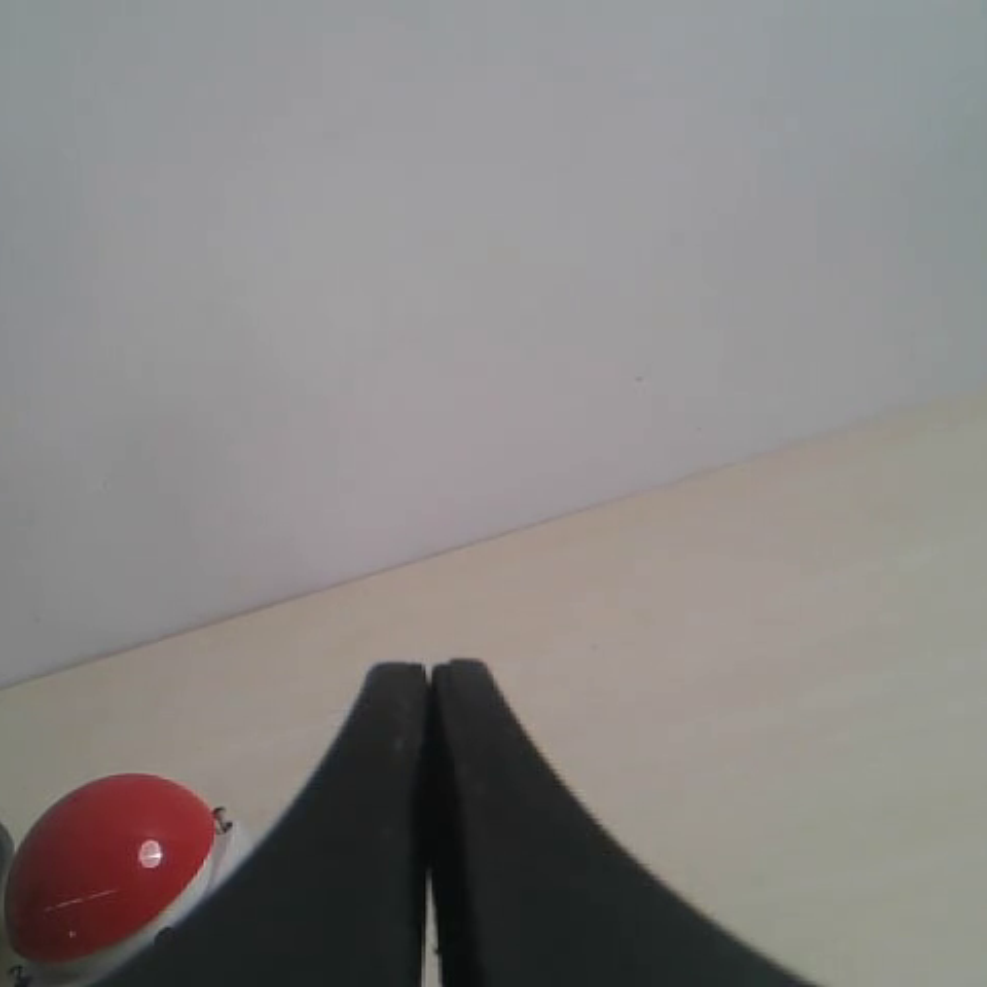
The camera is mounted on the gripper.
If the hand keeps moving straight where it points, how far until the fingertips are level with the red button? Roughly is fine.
0.23 metres from the fingertips.
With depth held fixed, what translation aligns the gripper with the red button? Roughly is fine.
Roughly 0.12 metres to the left and 0.22 metres down.
